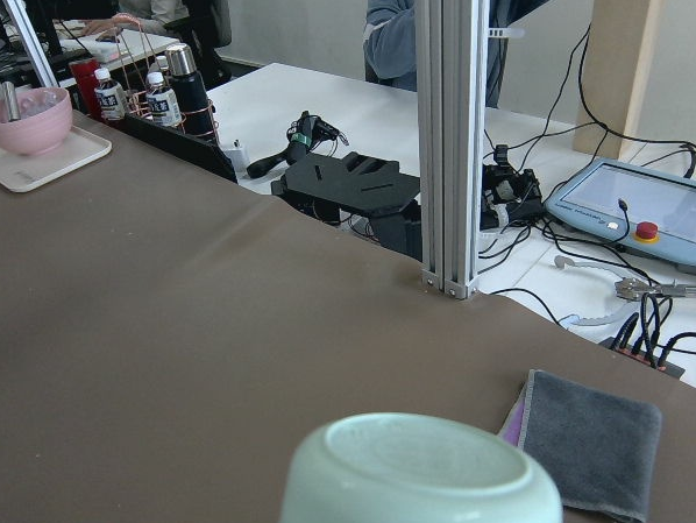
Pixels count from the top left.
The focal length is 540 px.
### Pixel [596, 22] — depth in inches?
38.4 in.

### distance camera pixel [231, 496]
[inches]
19.8 in.

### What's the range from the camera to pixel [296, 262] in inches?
30.3 in.

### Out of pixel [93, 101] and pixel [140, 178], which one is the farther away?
Pixel [93, 101].

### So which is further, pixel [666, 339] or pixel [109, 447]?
Pixel [666, 339].

